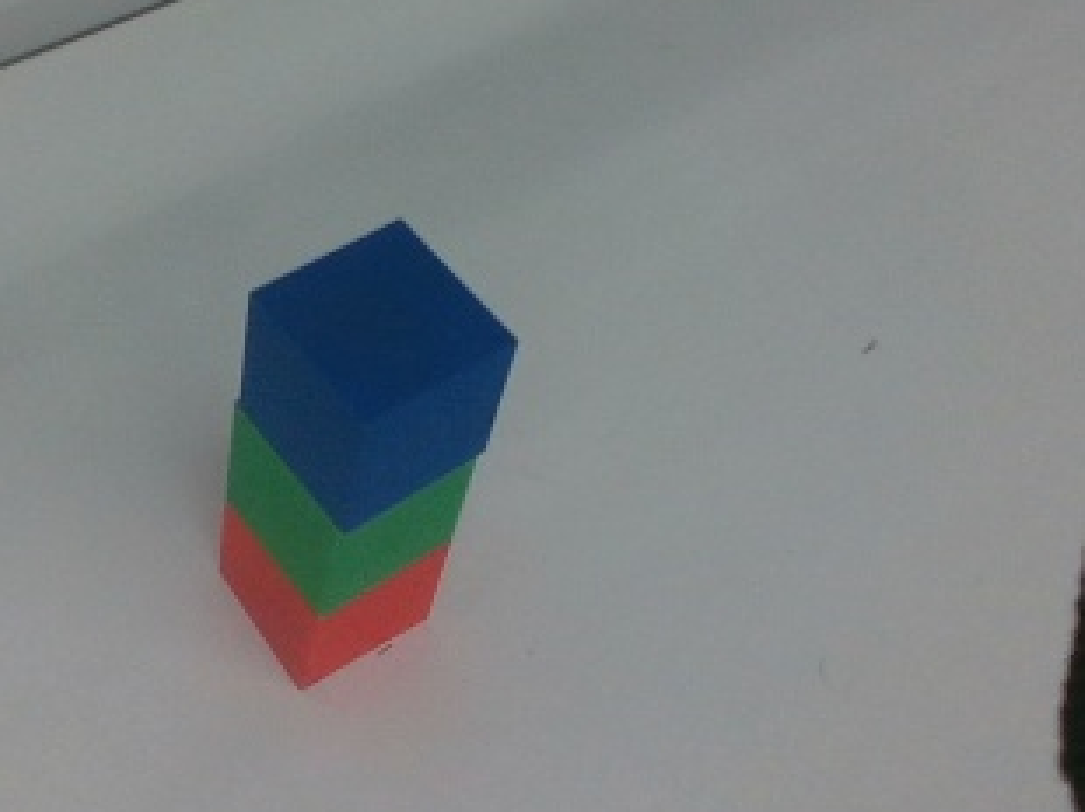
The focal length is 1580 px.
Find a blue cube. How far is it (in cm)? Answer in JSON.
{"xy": [383, 351], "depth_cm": 38.6}
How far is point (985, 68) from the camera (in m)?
0.709
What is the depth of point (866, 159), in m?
0.663
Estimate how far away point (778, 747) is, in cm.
49.0
